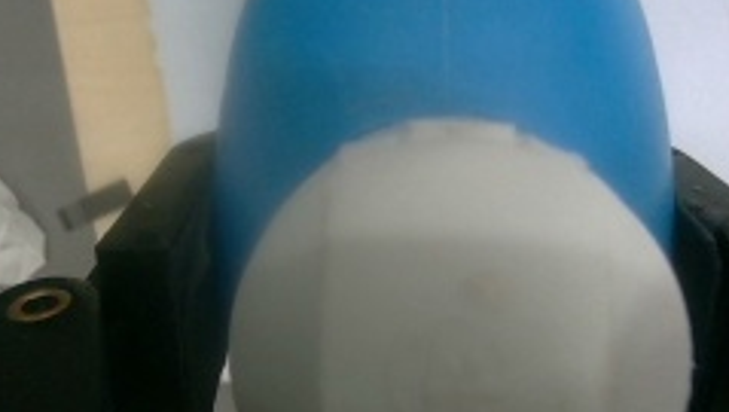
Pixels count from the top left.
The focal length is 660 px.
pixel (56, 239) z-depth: 50.0 inches
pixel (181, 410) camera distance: 3.1 inches
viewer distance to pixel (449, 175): 2.5 inches
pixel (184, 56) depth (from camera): 18.3 inches
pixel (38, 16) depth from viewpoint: 46.0 inches
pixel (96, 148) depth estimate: 19.9 inches
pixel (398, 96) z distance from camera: 2.7 inches
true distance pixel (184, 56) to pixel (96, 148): 4.3 inches
